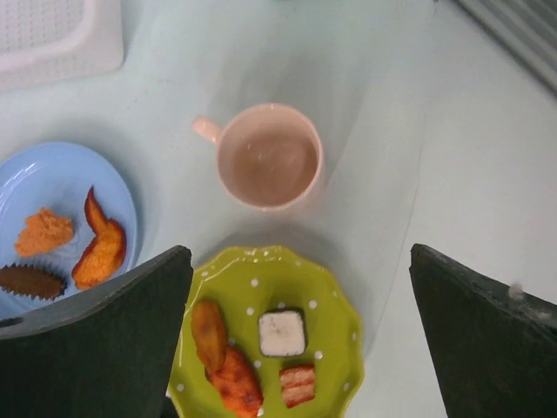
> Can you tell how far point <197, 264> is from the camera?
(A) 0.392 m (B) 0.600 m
A
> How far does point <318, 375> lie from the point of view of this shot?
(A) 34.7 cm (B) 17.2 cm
A
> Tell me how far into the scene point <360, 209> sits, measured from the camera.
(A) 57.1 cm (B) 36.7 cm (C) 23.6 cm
B
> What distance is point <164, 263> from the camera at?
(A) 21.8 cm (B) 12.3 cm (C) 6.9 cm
B
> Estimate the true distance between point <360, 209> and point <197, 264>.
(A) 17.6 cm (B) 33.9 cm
A
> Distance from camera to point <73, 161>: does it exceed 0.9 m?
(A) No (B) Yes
A
